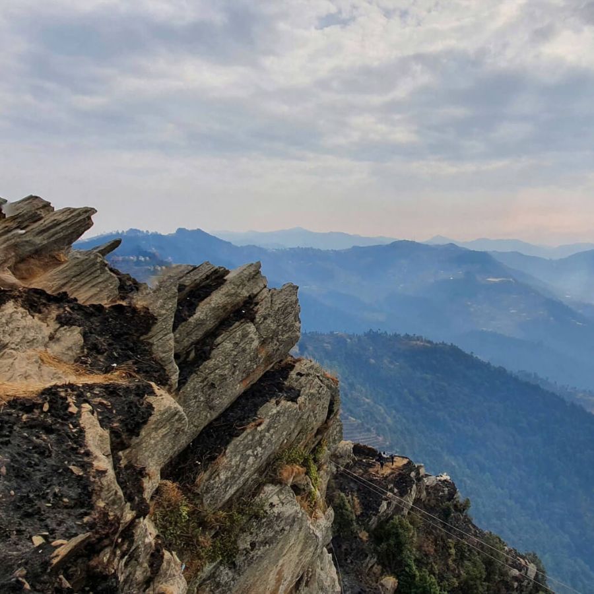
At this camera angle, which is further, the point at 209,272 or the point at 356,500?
the point at 356,500

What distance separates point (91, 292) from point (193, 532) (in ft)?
28.0

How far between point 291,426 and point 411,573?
43.0ft

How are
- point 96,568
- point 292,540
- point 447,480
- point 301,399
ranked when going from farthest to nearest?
1. point 447,480
2. point 301,399
3. point 292,540
4. point 96,568

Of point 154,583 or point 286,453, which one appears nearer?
point 154,583

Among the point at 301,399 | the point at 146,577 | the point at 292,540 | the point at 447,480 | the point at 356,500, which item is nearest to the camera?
the point at 146,577

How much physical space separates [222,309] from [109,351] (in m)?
5.39

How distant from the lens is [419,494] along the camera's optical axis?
30.2 m

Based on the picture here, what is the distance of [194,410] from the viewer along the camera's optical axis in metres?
14.7

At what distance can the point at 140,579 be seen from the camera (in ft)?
30.2

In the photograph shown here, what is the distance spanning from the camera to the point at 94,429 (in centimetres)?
955

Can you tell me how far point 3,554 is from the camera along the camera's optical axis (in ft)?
22.1

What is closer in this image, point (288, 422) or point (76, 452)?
point (76, 452)

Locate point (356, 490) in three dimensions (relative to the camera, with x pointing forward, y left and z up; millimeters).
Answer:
(27062, -3664, -12014)

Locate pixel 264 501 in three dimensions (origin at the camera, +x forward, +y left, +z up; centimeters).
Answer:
(1424, 107, -667)

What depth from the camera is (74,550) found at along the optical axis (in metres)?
7.52

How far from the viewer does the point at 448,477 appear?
121ft

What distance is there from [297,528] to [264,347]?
6.90 metres

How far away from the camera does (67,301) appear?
14.0 meters

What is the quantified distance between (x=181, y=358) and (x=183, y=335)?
851mm

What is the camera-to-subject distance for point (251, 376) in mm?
17422

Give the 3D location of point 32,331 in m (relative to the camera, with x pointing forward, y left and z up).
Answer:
(12.12, 7.36, -0.96)

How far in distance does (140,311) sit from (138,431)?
537 cm
